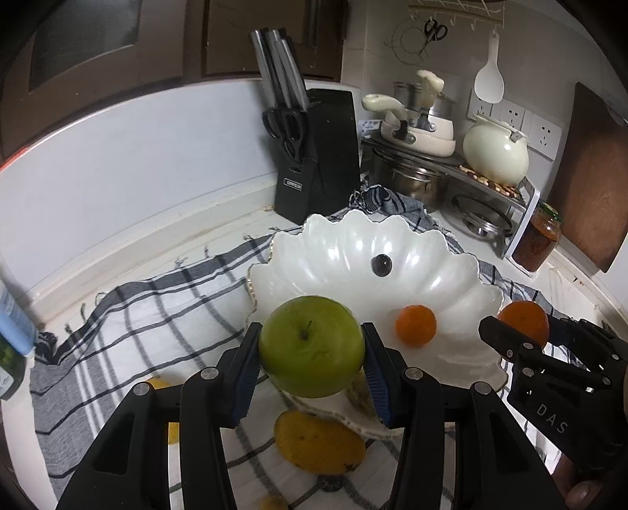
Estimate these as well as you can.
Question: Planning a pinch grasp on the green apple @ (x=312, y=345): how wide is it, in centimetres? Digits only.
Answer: 4.3

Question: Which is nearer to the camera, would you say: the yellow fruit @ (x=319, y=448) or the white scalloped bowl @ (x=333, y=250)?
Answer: yellow fruit

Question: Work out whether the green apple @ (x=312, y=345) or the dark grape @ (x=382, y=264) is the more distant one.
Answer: dark grape

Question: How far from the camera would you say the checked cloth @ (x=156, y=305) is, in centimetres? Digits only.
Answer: 26.3

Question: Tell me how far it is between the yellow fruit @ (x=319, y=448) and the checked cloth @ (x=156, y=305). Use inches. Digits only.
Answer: 10.0

